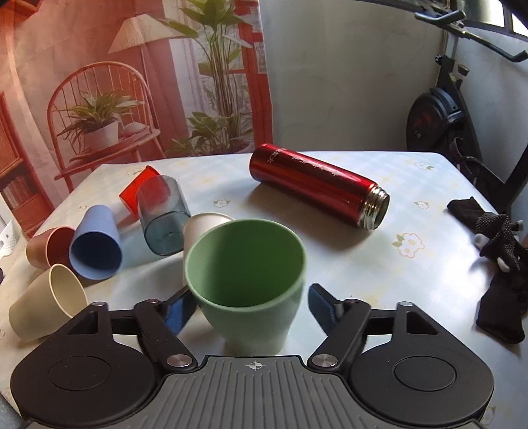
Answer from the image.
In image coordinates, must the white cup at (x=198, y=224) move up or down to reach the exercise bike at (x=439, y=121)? up
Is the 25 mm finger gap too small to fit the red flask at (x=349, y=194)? yes
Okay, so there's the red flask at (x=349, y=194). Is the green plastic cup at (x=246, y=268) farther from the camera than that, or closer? closer
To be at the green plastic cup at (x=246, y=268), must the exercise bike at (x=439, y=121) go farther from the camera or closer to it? closer
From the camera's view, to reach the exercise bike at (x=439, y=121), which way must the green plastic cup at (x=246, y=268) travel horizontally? right
